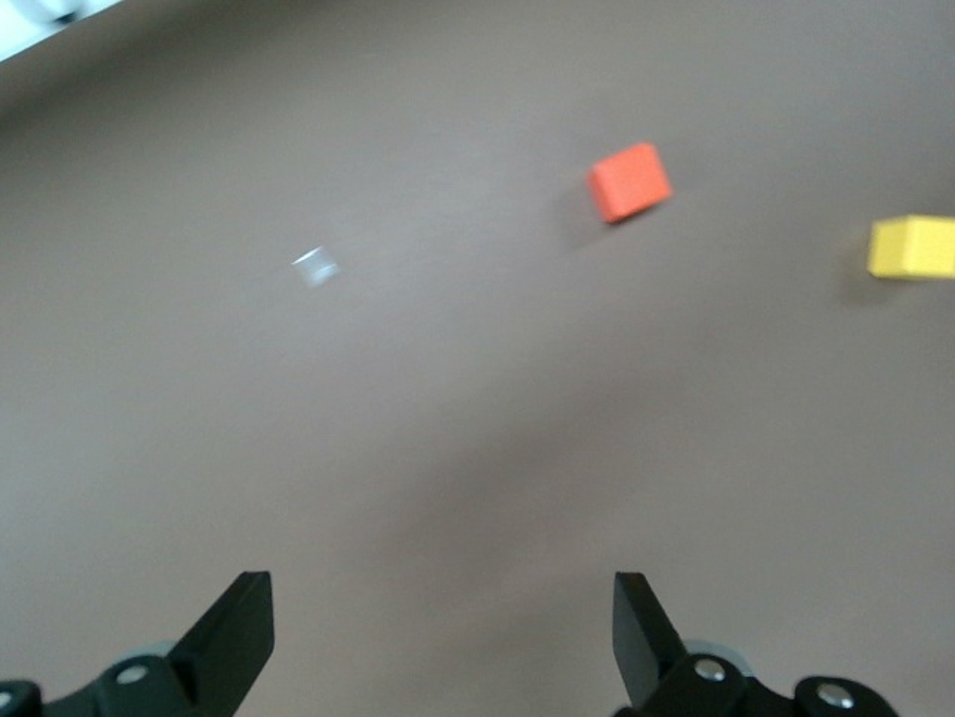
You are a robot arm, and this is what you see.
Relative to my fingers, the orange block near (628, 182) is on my right.
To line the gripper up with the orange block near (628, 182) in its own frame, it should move 0.135 metres right and 0.188 metres up.
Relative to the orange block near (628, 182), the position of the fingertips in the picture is lower.
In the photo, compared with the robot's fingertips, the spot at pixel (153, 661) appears lower.
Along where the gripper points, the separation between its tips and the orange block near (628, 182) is 0.348 metres.
